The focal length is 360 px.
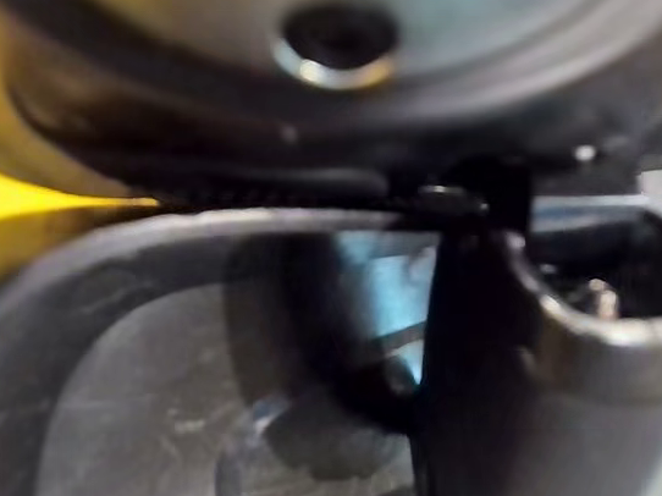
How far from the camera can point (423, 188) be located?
58 millimetres

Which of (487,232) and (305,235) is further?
(305,235)

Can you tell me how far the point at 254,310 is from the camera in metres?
0.073

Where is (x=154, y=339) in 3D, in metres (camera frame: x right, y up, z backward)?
(-0.033, -0.017, -0.070)

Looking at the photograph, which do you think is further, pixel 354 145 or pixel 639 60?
pixel 639 60

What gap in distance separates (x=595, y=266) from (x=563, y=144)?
0.021m

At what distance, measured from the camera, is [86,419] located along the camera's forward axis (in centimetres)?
6.6

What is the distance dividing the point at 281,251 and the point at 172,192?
0.020 m

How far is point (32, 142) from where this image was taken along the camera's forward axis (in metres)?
0.062

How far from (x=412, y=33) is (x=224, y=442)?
79 mm

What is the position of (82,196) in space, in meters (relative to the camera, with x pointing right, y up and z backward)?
(-0.041, 0.008, -0.063)

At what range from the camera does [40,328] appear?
57 millimetres

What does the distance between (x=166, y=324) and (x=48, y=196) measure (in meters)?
0.028

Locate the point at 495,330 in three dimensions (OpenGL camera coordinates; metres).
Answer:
(0.020, -0.010, -0.044)

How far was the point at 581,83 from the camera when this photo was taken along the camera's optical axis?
59mm

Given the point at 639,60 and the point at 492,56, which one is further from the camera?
the point at 639,60

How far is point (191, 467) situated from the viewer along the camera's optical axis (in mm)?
71

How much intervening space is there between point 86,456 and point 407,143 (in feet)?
0.257

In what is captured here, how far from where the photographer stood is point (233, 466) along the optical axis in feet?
0.238

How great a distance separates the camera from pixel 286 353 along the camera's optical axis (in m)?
0.076

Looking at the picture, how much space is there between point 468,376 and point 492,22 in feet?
0.161
